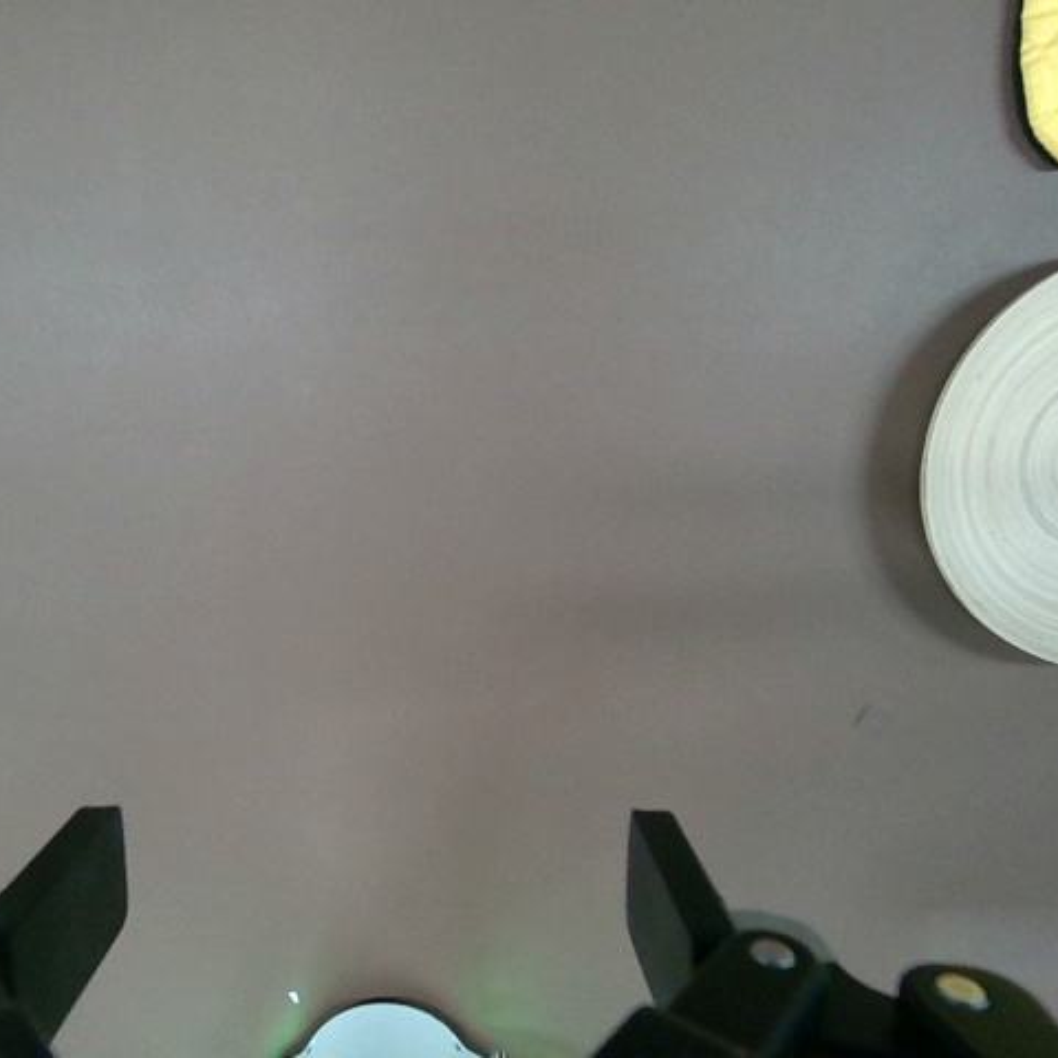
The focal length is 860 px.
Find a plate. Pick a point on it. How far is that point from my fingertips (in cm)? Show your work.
Where the fingertips would meet: pixel (376, 861), depth ≈ 16.4 cm
Plate: pixel (1028, 435), depth ≈ 59.7 cm
Forward = object depth - fingertip depth = 59.7 - 16.4 = 43.3 cm
Right of the fingertips ≈ 43.2 cm
Down from the fingertips ≈ -13.5 cm
Distance = sqrt(forward^2 + right^2 + down^2) = sqrt(43.3^2 + 43.2^2 + (-13.5)^2) = 62.6 cm
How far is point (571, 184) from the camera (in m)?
0.595
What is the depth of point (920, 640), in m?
0.654
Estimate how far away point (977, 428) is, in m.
0.592
